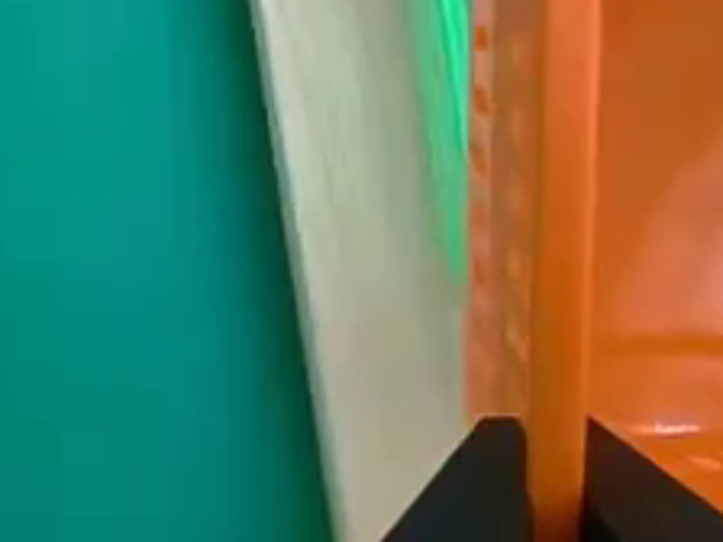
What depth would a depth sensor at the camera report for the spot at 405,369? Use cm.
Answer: 22.0
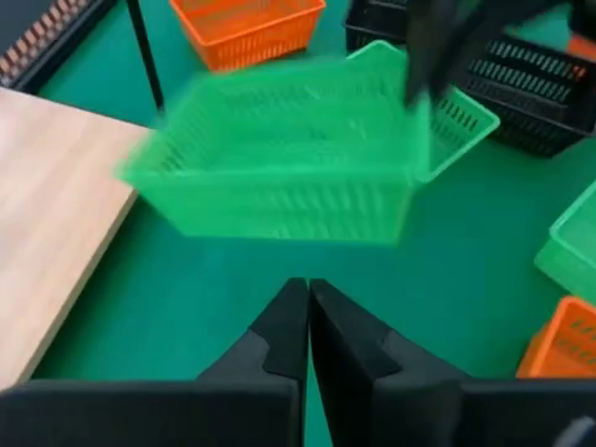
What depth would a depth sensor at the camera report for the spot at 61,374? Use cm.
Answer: 29.1
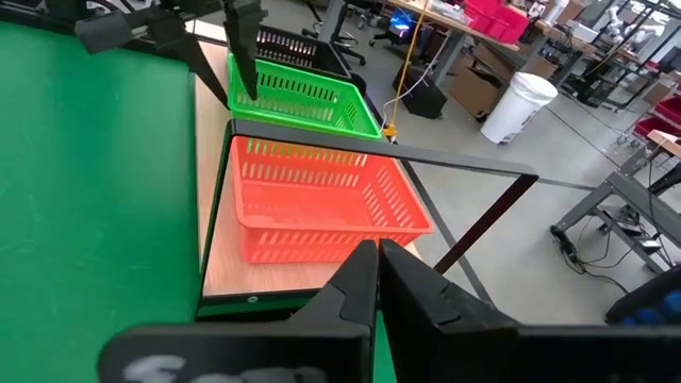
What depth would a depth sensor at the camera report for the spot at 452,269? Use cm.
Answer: 169.6
